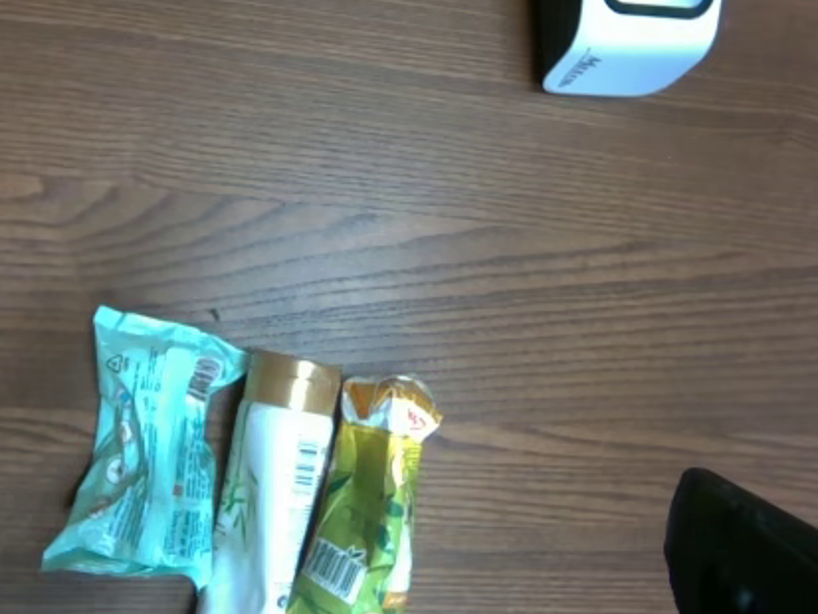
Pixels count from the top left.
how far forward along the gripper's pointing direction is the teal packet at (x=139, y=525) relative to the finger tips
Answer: The remaining forward travel before the fingers are even with the teal packet is 15.0cm.
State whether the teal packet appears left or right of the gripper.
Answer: Relative to the gripper, the teal packet is on the left.
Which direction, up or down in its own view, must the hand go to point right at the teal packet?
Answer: To line up on the teal packet, the camera view shows the gripper should go down.
